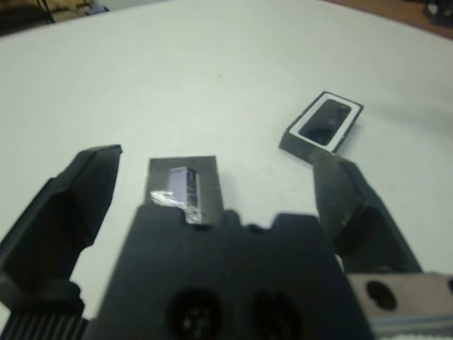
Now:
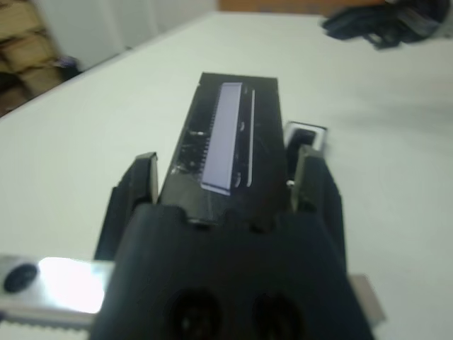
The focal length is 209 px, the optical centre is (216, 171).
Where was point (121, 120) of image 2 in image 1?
[147, 62]
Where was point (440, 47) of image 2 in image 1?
out of view
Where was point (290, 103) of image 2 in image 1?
[327, 80]
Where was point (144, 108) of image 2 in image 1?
[172, 55]
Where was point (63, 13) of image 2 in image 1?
out of view
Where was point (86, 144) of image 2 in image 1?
[108, 76]
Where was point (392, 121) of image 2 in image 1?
[430, 119]
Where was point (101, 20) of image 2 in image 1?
out of view
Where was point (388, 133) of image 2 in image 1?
[425, 129]
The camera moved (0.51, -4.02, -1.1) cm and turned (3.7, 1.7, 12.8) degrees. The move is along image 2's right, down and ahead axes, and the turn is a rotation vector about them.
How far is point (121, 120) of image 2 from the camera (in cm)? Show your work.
Same point in image 1: (147, 62)
Lens distortion: small
Without the rotation = (147, 62) rotated by (-3.7, -1.7, -12.8) degrees = (121, 95)
Shift in y = 95 - 120 = -25 px
Pixels from centre = 95 - 171 = -76 px
Depth = (focal length × move down - pixels from centre × move ahead) / shift = (209 × (-4.02) - (-76) × (-1.1)) / (-25) = (-840.18 - 83.6) / (-25) = -923.78 / (-25) = 37.0 cm
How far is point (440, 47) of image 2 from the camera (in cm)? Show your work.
Same point in image 1: out of view, so can't triangulate
Estimated depth ≈ 45.1 cm
